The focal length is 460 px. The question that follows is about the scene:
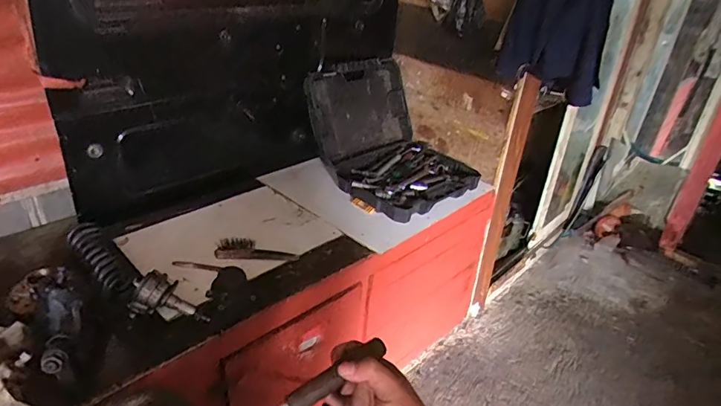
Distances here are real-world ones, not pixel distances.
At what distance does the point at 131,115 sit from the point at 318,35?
0.600 m

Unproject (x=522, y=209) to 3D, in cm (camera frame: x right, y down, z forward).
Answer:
(77.3, 3.0, 219.4)

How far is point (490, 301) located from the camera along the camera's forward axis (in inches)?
79.58

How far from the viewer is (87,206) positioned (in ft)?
3.857

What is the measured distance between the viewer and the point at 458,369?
172.6 cm

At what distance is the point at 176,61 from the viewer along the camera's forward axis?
1289mm

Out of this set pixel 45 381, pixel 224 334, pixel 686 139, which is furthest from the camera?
pixel 686 139

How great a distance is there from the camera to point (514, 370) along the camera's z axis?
1.768 meters

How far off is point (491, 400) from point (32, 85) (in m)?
1.648

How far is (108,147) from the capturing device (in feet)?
3.834

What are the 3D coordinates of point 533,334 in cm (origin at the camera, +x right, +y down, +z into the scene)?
(71.8, 54.5, 191.5)

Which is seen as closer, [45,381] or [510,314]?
[45,381]

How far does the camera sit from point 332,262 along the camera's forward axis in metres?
1.220

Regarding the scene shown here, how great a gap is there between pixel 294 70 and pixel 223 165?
379 mm

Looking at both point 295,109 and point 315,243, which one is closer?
point 315,243

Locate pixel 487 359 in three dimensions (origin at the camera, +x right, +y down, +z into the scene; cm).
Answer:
(49.7, 61.0, 179.6)

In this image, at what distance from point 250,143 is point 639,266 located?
2002 mm

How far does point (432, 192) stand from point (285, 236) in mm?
480

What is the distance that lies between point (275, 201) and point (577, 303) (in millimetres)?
1493

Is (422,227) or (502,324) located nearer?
(422,227)

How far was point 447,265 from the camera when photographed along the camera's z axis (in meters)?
1.700

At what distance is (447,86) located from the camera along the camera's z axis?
1617mm

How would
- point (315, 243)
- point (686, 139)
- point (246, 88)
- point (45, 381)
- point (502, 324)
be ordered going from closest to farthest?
point (45, 381) → point (315, 243) → point (246, 88) → point (502, 324) → point (686, 139)
